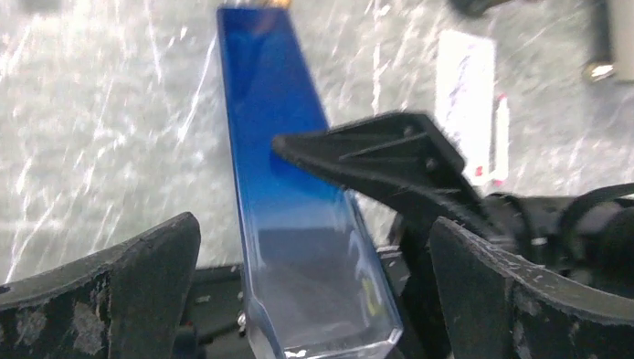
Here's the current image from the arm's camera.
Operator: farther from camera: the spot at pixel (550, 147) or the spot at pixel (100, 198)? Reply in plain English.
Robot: The spot at pixel (550, 147) is more distant.
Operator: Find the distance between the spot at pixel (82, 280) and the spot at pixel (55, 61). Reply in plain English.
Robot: 29.6 centimetres
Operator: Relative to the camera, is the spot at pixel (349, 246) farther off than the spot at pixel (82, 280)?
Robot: Yes
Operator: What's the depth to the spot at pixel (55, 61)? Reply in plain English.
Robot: About 30.9 centimetres from the camera.
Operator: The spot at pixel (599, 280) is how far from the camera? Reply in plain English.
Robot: Depth: 19.4 centimetres.
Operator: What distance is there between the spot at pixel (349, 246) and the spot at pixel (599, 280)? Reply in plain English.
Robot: Around 13.0 centimetres, point to point.
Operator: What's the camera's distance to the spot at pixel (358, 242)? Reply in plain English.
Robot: 19.0 centimetres from the camera.
